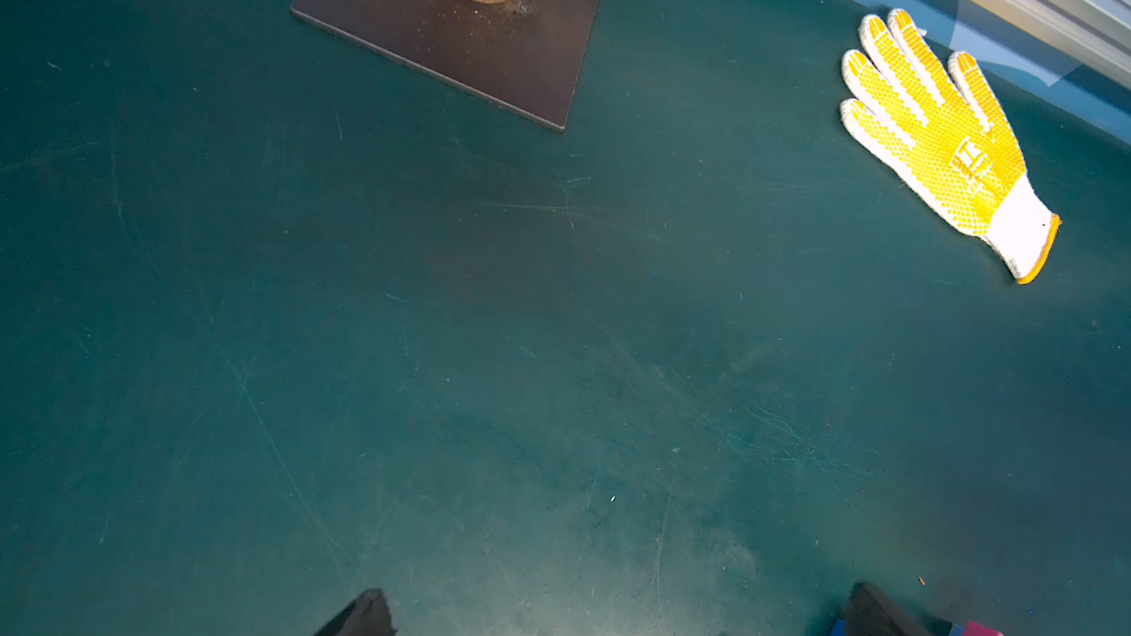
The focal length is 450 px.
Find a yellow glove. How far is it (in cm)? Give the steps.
Pixel: (934, 130)
Edges: (868, 56), (1057, 228)
Span in pixels = sqrt((1057 - 868)**2 + (228 - 56)**2) = 256 px
Real span ~ 20.2 cm
Distance from the camera = focal length * real span / span in pixels = 450 * 20.2 / 256 = 35.5 cm
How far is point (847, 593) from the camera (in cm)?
28.1
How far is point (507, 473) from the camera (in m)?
0.232
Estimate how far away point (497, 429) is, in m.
0.233
